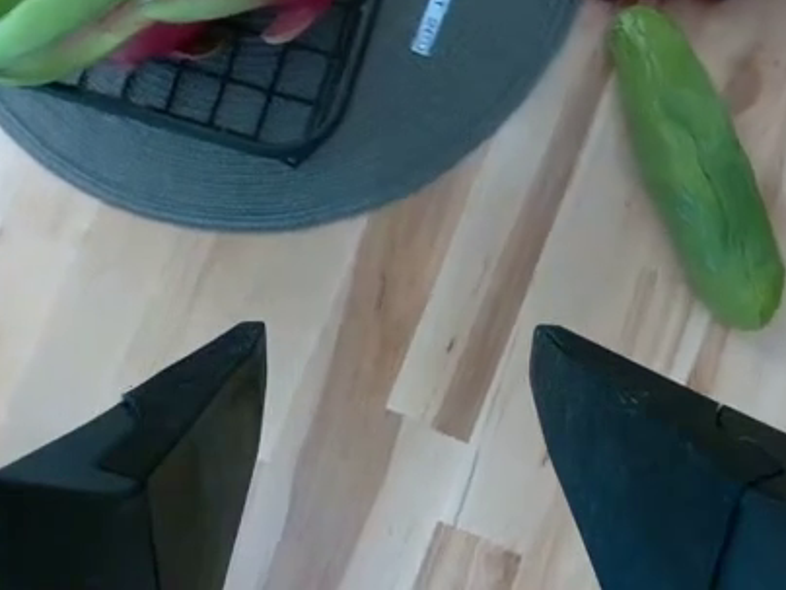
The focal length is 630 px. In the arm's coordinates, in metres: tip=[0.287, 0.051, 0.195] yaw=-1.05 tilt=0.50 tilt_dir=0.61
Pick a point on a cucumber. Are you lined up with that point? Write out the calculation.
Cucumber: pixel (697, 174)
Where the gripper would land: (398, 344)
Gap right in the image ≈ 0.135 m
Gap up in the image ≈ 0.075 m
Image right, in the arm's axes = (cos(yaw), sin(yaw)) = (cos(-1.05), sin(-1.05)) = (0.498, -0.867)
Image up, in the arm's axes = (-sin(yaw), cos(yaw)) = (0.867, 0.498)
Move = gap right × image right + gap up × image up = 0.135 × (0.498, -0.867) + 0.075 × (0.867, 0.498) = (0.132, -0.080) m
Goal = tip + move = (0.287, 0.051) + (0.132, -0.080) = (0.419, -0.029) m
Distance to move = √(0.132² + (-0.080)²) = 0.154 m
Lined up (within 0.02 m)? 0.154 ≥ 0.02, so no
